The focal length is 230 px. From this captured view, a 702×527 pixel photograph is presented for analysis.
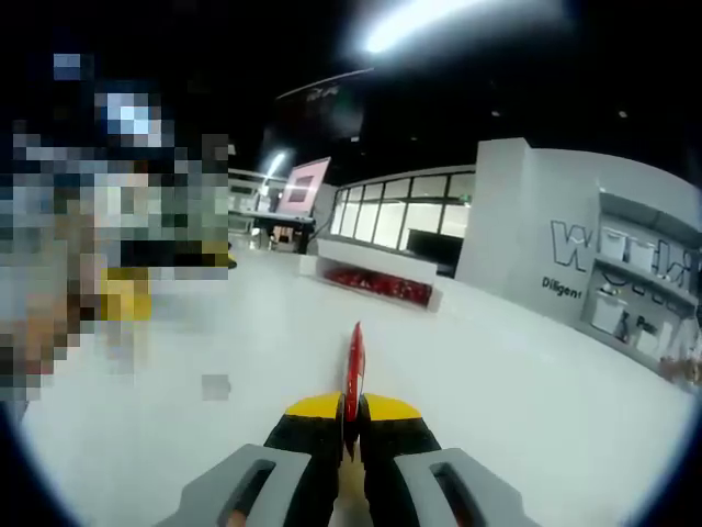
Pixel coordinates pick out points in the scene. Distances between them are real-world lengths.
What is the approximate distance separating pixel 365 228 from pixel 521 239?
3378 mm

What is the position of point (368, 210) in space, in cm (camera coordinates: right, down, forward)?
(32.3, -155.4, 485.2)

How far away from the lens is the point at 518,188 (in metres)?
1.918

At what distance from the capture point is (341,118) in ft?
2.223

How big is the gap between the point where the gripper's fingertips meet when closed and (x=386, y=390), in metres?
0.043

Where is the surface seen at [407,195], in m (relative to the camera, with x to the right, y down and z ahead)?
(1.037, -1.639, 4.120)

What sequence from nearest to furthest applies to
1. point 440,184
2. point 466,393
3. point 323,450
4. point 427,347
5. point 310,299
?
point 323,450
point 466,393
point 427,347
point 310,299
point 440,184

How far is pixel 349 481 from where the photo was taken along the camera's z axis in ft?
0.258

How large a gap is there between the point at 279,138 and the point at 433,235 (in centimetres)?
288.1

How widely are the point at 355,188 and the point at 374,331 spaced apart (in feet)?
16.782

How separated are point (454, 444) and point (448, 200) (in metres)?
3.836

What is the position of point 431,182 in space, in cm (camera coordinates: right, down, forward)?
(137.9, -174.2, 364.0)

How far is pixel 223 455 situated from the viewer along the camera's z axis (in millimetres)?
73

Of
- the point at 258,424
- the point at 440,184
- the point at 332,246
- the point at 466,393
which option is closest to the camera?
the point at 258,424

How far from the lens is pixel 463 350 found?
0.252 metres

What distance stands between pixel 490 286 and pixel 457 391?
99.42 inches

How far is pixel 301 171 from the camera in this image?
901mm

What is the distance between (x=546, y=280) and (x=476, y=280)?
2.795 feet

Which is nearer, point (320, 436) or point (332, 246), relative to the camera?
point (320, 436)

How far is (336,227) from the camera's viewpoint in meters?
5.173

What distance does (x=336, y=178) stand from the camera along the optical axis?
487.6cm

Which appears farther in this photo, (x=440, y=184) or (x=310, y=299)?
(x=440, y=184)

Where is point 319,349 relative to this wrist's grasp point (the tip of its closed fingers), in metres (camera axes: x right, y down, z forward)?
(-0.042, 0.007, 0.077)

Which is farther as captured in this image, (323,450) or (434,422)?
(434,422)

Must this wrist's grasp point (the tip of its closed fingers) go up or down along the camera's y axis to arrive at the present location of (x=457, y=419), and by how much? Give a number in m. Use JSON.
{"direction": "down", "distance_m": 0.041}

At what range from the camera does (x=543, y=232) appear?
1742 millimetres

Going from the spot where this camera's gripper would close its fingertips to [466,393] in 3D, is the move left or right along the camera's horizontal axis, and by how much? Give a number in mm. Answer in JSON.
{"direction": "right", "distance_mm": 85}
